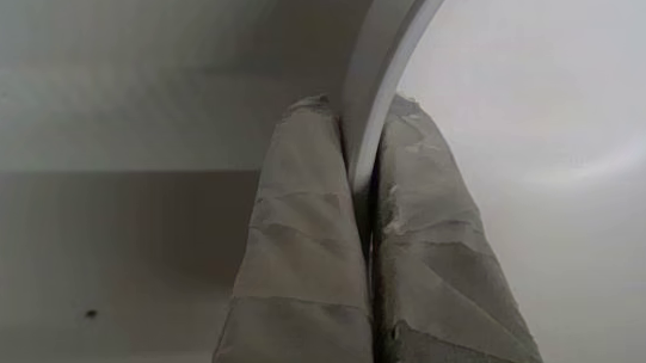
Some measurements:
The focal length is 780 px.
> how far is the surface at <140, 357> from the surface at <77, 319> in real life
0.022 m.
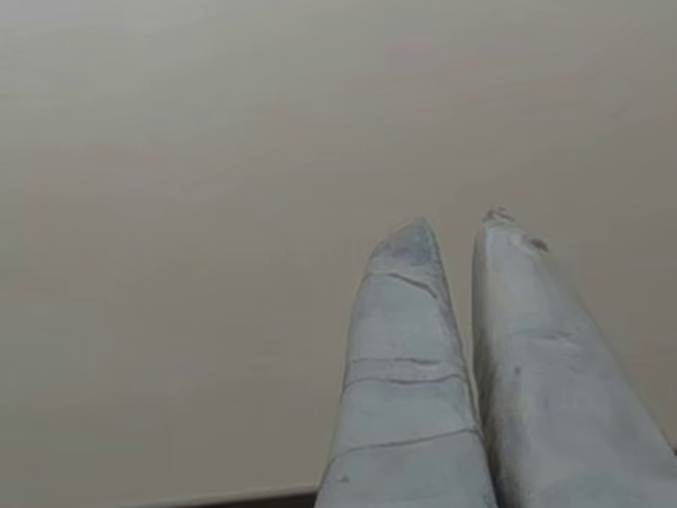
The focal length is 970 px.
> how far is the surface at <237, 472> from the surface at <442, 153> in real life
0.109 m.
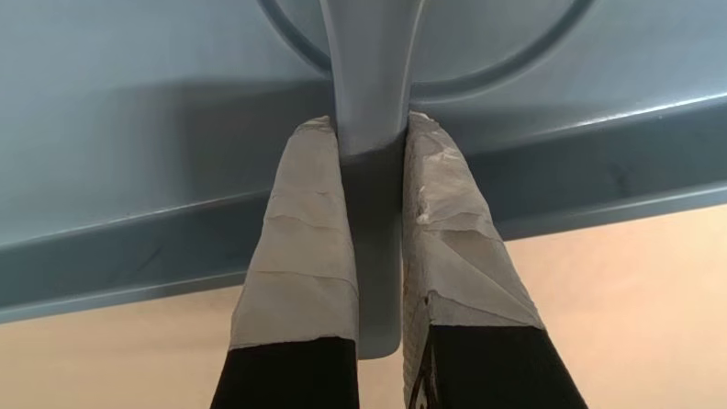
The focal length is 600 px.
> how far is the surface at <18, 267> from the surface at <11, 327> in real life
0.086 m.
